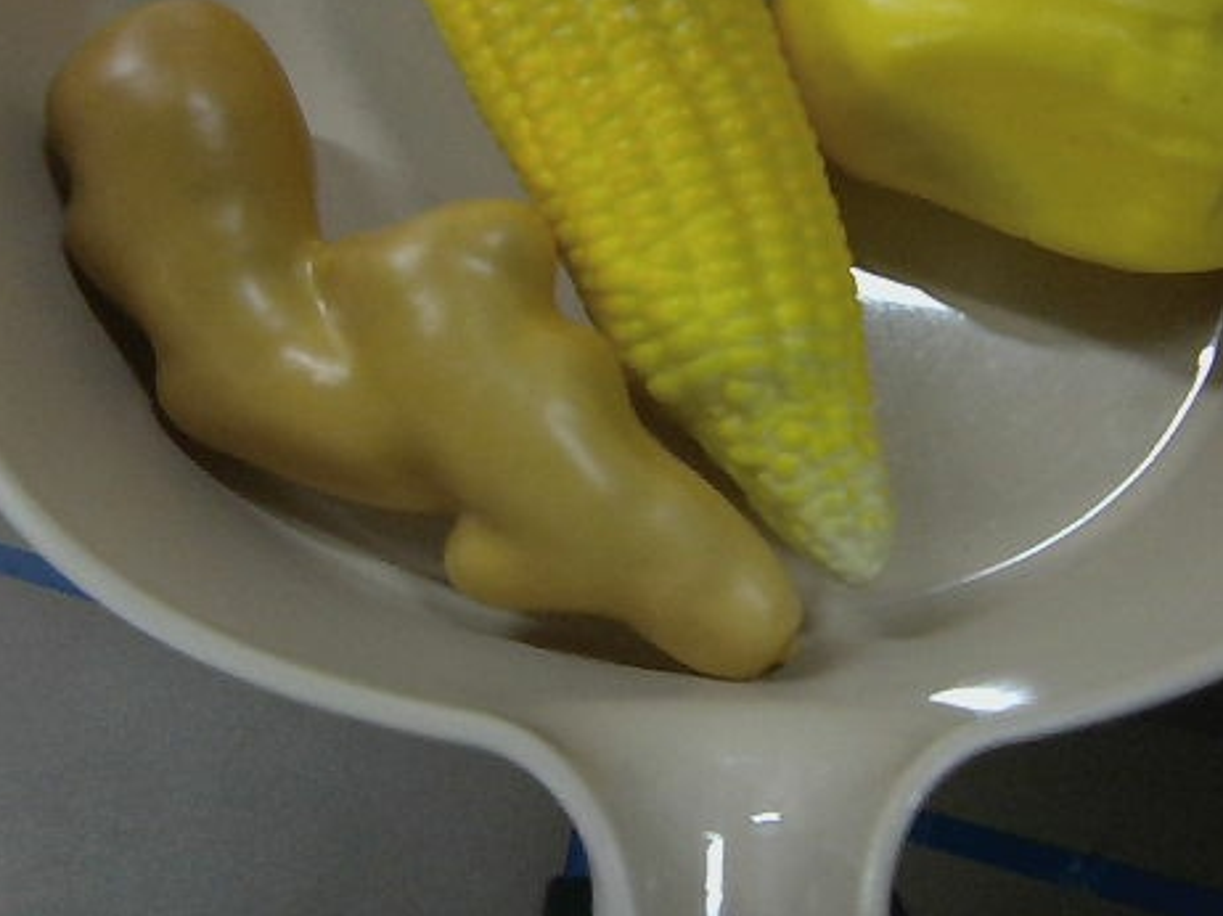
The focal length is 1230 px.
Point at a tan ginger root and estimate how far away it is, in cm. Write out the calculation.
Location: (403, 364)
Endpoints: (49, 117), (799, 610)
Apparent span = sqrt((799 - 49)**2 + (610 - 117)**2) = 898 px
True span ~ 13.0 cm
Distance from the camera = focal length * true span / apparent span = 1230 * 13.0 / 898 = 17.8 cm
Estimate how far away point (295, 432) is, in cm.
16.8
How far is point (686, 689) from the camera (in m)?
0.15
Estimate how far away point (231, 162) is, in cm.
17.6
